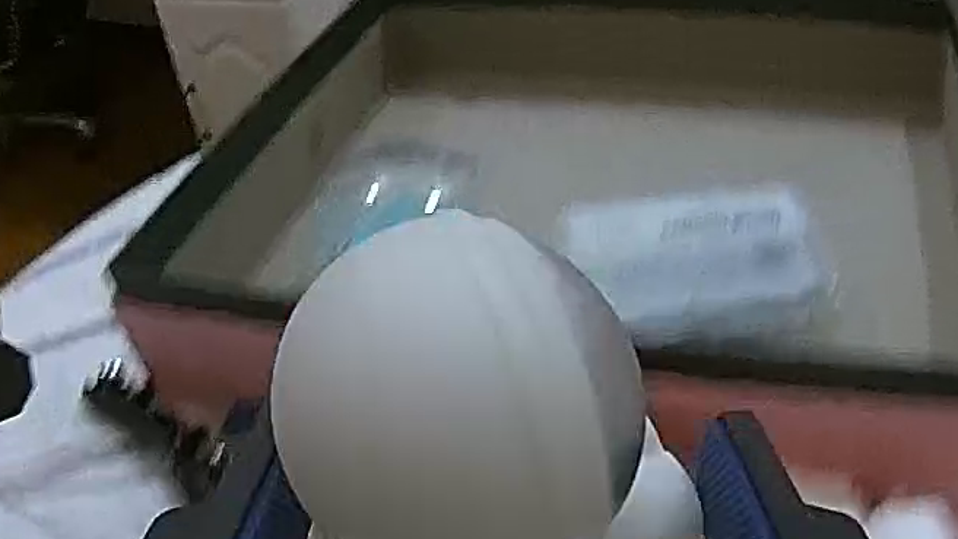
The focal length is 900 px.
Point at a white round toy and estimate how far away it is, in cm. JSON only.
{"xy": [498, 506], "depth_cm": 8.5}
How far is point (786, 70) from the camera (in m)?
0.40
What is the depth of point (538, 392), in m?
0.09
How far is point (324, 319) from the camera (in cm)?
9.6
